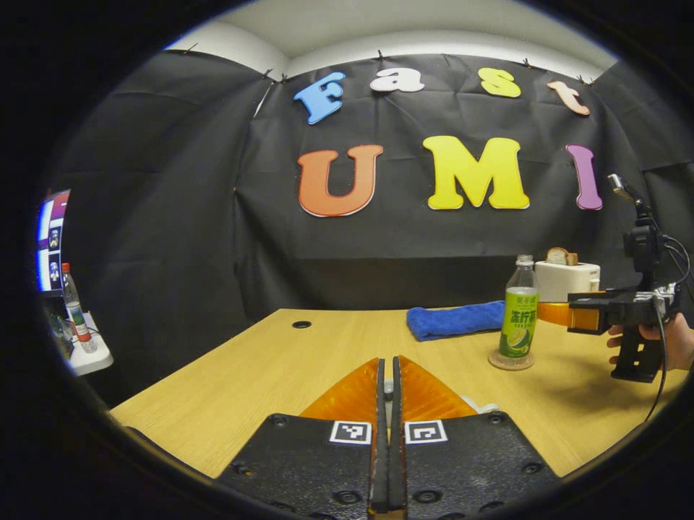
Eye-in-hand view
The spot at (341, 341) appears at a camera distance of 0.487 meters.
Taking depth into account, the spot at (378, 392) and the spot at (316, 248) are 0.685 meters apart.
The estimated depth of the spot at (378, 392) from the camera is 0.099 meters.
